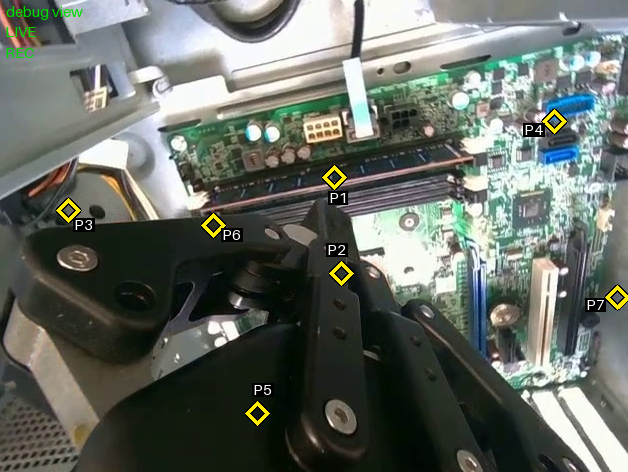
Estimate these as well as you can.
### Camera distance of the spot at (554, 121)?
around 20.7cm

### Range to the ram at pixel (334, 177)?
around 19.6cm

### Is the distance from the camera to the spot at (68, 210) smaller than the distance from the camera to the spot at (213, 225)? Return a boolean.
false

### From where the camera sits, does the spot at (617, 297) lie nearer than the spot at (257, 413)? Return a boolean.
false

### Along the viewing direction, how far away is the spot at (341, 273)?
around 11.0cm

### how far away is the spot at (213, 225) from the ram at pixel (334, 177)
around 10.4cm

